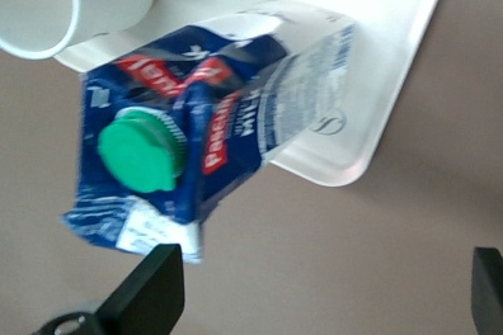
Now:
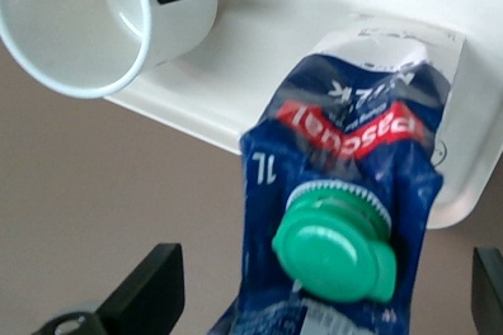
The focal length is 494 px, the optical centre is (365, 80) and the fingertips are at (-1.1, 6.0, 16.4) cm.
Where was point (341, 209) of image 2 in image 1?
[139, 125]
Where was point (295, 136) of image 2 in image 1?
[127, 77]
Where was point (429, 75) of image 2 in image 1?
[266, 43]
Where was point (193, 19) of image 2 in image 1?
out of view
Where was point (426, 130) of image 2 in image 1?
[234, 77]
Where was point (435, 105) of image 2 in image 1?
[253, 63]
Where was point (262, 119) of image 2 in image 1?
[104, 64]
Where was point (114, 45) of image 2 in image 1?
[60, 17]
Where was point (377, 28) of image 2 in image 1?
[264, 9]
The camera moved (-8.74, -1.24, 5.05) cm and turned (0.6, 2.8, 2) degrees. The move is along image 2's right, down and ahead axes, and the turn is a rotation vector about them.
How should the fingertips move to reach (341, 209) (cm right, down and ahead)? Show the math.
In image 1: (139, 125)
Lens distortion: small
With the camera's turn undone = (139, 125) rotated by (-0.6, -2.8, -2) degrees = (111, 140)
Disparity in x = 111 - 341 = -230 px
Pixels from centre = 111 - 365 = -254 px
Depth = (focal length · move right - pixels from centre · move ahead) / disparity = (494 · (-8.74) - (-254) · 5.05) / (-230) = (-4317.56 - (-1282.7)) / (-230) = -3034.86 / (-230) = 13.2 cm
Right of the camera = (x - centre x) · depth / focal length = (341 - 365) · 13.2 / 494 = -0.6 cm
Down from the camera = (y - centre y) · depth / focal length = (209 - 80) · 13.2 / 494 = 3.4 cm
Offset = (right, down, depth) - fingertips = (-0.6, 3.4, 13.2) - (-1.1, 6.0, 16.4) = (0.5, -2.6, -3.2) cm
Would closing now pinch that exact spot? no
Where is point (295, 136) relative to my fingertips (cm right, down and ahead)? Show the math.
In image 1: (127, 77)
Lens distortion: small
With the camera's turn undone = (127, 77) rotated by (-0.6, -2.8, -2) degrees = (97, 91)
Disparity in x = 97 - 295 = -198 px
Pixels from centre = 97 - 365 = -268 px
Depth = (focal length · move right - pixels from centre · move ahead) / disparity = (494 · (-8.74) - (-268) · 5.05) / (-198) = (-4317.56 - (-1353.4)) / (-198) = -2964.16 / (-198) = 15.0 cm
Right of the camera = (x - centre x) · depth / focal length = (295 - 365) · 15.0 / 494 = -2.1 cm
Down from the camera = (y - centre y) · depth / focal length = (136 - 80) · 15.0 / 494 = 1.7 cm
Offset = (right, down, depth) - fingertips = (-2.1, 1.7, 15.0) - (-1.1, 6.0, 16.4) = (-1.0, -4.3, -1.4) cm
Would closing now pinch that exact spot? no
